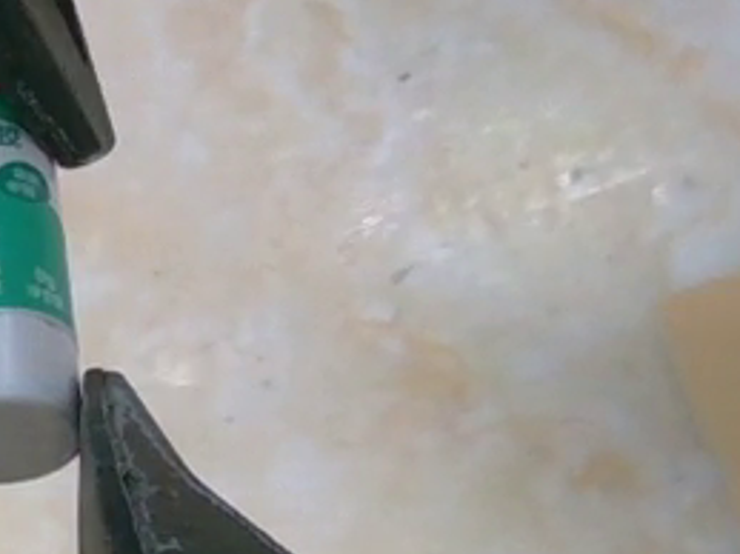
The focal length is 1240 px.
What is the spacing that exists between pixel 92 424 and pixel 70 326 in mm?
21

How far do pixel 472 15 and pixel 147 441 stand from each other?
26.1 cm

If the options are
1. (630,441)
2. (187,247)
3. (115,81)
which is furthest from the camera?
(115,81)

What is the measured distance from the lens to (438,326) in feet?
1.083

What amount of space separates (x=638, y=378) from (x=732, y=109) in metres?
0.069

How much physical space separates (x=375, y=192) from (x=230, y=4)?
89 millimetres

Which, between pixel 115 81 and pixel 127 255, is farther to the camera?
pixel 115 81

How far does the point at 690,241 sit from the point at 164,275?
0.142 metres

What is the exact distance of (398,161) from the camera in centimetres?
35.1

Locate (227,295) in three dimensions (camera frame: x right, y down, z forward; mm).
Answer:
(-41, 5, 356)

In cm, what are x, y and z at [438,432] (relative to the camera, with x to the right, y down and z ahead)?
(1.5, 3.8, 32.0)

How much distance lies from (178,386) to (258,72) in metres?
0.100

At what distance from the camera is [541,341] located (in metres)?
0.319

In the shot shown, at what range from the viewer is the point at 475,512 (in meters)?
0.310

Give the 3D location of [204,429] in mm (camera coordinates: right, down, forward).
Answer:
(-46, 42, 344)

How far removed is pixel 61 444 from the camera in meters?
0.138

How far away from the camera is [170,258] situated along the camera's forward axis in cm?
36.9

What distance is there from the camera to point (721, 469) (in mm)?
295

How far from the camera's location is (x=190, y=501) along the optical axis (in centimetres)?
10.2

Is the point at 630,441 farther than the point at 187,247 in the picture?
No

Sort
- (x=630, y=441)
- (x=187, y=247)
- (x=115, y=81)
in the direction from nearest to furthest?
(x=630, y=441)
(x=187, y=247)
(x=115, y=81)

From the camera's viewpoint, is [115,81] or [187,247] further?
[115,81]

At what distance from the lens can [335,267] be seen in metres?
0.347
